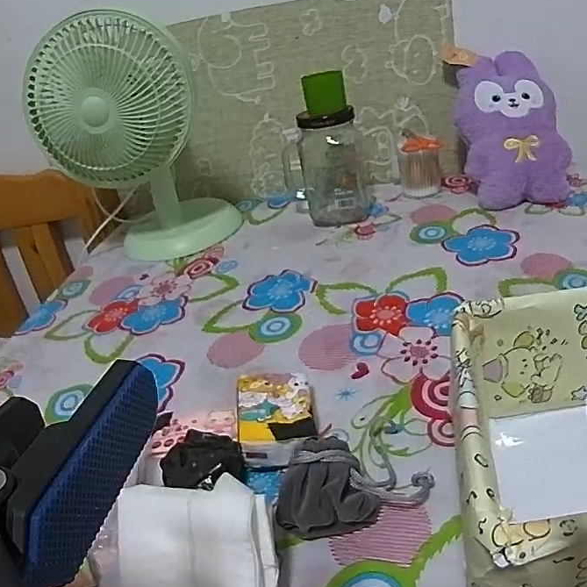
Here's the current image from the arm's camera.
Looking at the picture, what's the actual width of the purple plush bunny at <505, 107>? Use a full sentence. The purple plush bunny at <505, 107> is approximately 12.2 cm in width.
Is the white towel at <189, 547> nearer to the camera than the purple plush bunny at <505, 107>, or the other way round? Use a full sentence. Looking at the purple plush bunny at <505, 107> and the white towel at <189, 547>, what sits nearer the lens is the white towel.
